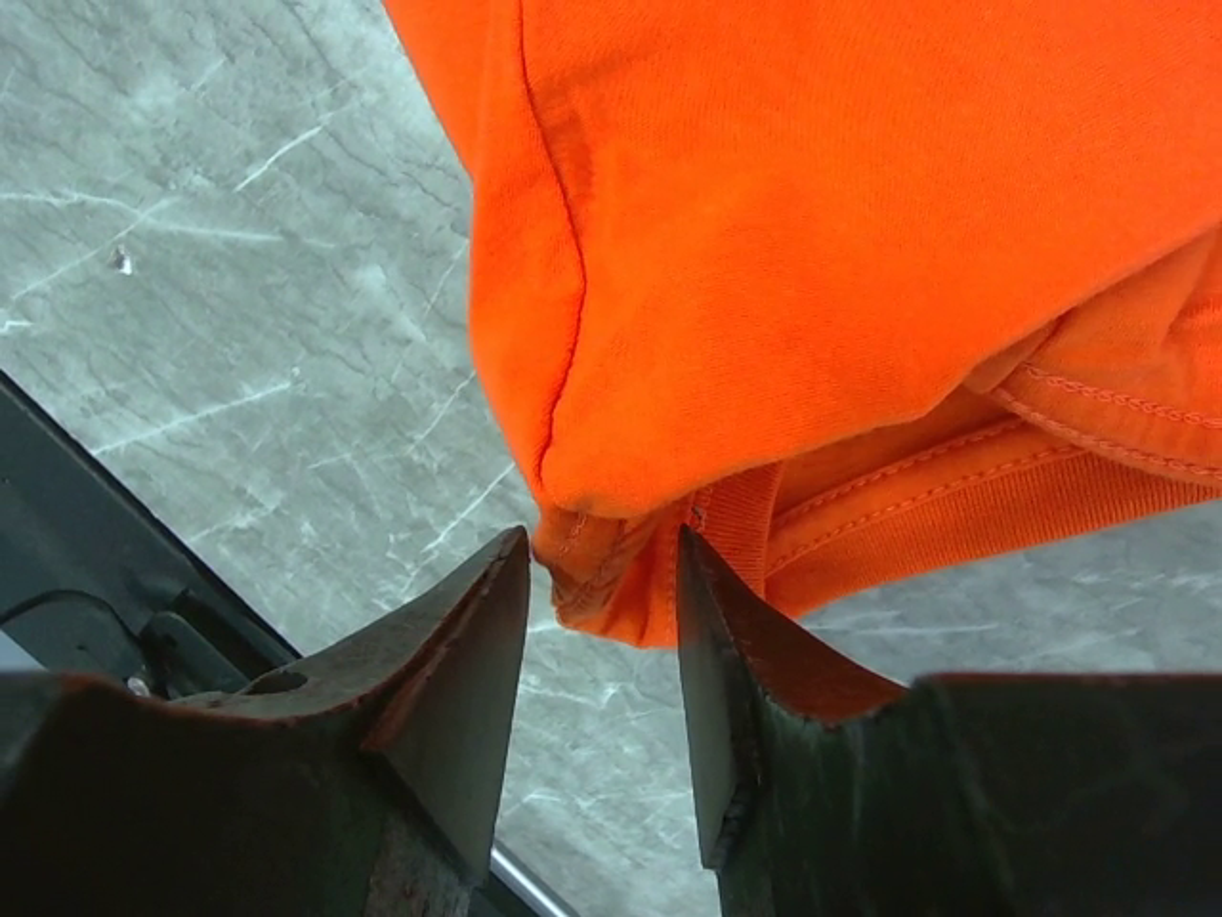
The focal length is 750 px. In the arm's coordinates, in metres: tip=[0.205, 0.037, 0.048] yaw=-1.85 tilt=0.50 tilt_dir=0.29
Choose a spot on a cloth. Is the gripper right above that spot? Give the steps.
Cloth: pixel (846, 281)
Where the gripper would land: (599, 547)
Gap right in the picture ≈ 0.041 m
Gap up in the picture ≈ 0.056 m
Picture right, in the arm's axes = (cos(yaw), sin(yaw)) = (cos(-1.85), sin(-1.85)) = (-0.276, -0.961)
Picture up, in the arm's axes = (-sin(yaw), cos(yaw)) = (0.961, -0.276)
Move = gap right * picture right + gap up * picture up = 0.041 * (-0.276, -0.961) + 0.056 * (0.961, -0.276) = (0.042, -0.055) m
New position = tip + move = (0.205, 0.037) + (0.042, -0.055) = (0.247, -0.018) m
Length of the move = sqrt(0.042^2 + (-0.055)^2) = 0.069 m
Lined up (within 0.02 m)? 0.069 >= 0.02, so no
